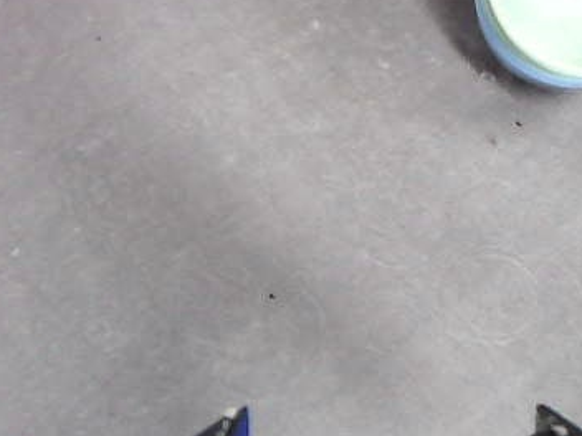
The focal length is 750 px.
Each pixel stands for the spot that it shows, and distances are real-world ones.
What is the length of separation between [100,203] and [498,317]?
10.95 inches

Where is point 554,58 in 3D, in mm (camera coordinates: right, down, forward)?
(176, -107, 496)

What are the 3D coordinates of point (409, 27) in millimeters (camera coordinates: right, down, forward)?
(91, -147, 587)

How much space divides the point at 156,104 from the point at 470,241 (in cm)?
24.6

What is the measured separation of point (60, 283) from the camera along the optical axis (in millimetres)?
508

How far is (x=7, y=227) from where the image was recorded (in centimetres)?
52.9

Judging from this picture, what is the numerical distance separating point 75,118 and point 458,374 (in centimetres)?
32.4

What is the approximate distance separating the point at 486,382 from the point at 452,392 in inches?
0.91

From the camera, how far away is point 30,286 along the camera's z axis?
50.8cm

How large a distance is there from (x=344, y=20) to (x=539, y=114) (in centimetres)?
16.7

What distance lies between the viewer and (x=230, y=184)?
0.533m

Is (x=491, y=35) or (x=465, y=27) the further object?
(x=465, y=27)

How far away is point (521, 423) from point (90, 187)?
32.8 centimetres

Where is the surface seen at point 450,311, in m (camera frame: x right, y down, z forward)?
(0.103, 0.061, 0.478)

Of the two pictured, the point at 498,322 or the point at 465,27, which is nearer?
the point at 498,322

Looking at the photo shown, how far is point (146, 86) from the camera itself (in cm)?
57.5

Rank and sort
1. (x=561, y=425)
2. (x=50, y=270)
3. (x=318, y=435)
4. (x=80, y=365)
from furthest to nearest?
(x=50, y=270) → (x=80, y=365) → (x=318, y=435) → (x=561, y=425)

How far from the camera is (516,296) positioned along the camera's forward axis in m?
0.479

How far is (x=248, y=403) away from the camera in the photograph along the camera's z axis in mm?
461

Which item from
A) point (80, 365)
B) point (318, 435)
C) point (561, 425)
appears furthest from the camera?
point (80, 365)

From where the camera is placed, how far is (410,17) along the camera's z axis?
0.591m

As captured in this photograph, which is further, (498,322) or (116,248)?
(116,248)

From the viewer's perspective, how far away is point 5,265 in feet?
1.694
